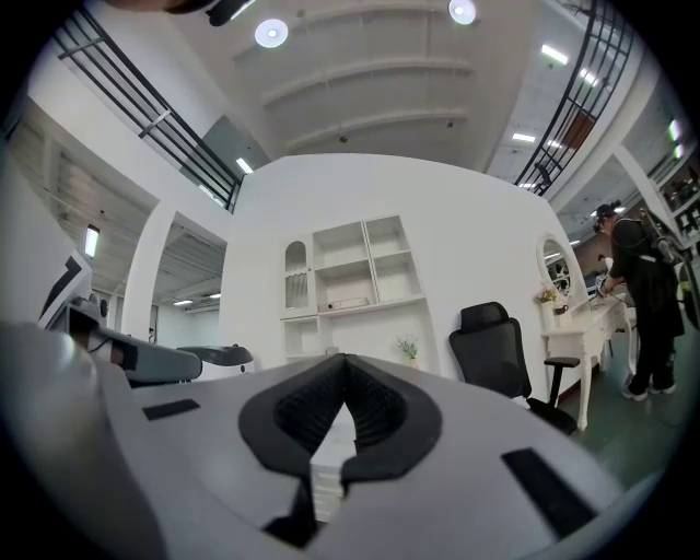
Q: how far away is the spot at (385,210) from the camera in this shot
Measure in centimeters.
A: 151.9 cm
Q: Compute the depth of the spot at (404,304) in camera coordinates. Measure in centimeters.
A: 116.9 cm
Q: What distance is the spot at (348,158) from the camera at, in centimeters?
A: 191.8 cm
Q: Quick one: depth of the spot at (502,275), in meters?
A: 1.109 m
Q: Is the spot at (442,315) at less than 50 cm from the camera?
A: no
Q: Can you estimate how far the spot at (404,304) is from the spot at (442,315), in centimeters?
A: 31.4 cm
